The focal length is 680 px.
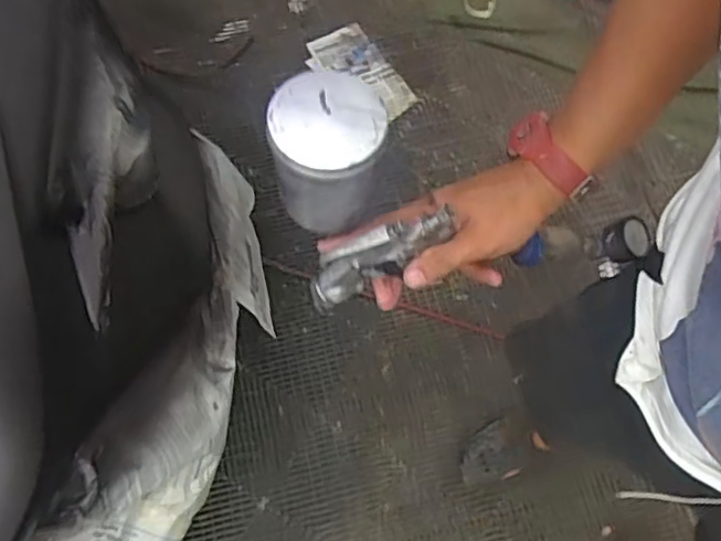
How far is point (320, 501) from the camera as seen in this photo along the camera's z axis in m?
1.339

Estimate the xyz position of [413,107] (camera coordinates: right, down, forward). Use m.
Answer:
(0.133, -0.405, 1.684)

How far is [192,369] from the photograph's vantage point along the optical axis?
2.645 feet

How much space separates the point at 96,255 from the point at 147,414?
0.172 meters

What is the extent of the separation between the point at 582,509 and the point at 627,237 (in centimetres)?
88.2

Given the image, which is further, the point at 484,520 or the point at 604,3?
the point at 604,3

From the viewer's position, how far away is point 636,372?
0.552 m

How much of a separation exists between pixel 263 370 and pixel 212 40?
0.871 m

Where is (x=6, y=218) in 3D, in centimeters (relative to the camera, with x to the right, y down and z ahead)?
(-31.1, -4.6, 61.2)

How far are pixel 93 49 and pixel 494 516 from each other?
107.6 centimetres

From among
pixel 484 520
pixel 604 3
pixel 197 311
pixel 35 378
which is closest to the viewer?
pixel 35 378

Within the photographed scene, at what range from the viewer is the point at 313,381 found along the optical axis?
1.442 meters

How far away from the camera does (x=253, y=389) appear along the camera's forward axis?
4.623 feet

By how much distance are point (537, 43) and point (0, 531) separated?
1.567 meters

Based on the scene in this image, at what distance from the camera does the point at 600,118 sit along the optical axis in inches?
18.98

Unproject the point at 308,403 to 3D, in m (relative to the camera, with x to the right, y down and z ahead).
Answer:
(-0.108, 0.279, 1.423)

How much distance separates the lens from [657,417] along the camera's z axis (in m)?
0.552

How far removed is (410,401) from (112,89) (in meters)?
0.907

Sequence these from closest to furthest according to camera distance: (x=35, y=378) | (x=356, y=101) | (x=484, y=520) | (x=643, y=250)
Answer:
1. (x=356, y=101)
2. (x=643, y=250)
3. (x=35, y=378)
4. (x=484, y=520)

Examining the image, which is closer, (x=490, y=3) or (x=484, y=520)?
(x=484, y=520)

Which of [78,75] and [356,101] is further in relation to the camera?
[78,75]

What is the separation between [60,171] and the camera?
2.187 ft

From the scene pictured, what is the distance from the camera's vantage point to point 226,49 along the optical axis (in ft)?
5.424
